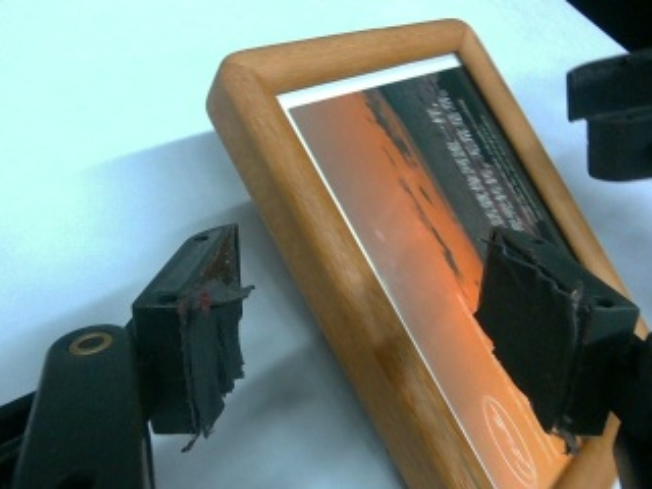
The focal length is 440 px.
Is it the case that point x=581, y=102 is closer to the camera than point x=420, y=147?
No
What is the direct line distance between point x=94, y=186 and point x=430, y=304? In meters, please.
About 0.124 m.
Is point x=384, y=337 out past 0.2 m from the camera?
No
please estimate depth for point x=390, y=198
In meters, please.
That's 0.138 m.
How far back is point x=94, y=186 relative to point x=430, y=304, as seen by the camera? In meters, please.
My estimate is 0.025 m.
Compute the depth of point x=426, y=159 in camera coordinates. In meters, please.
It's roughly 0.152 m from the lens.
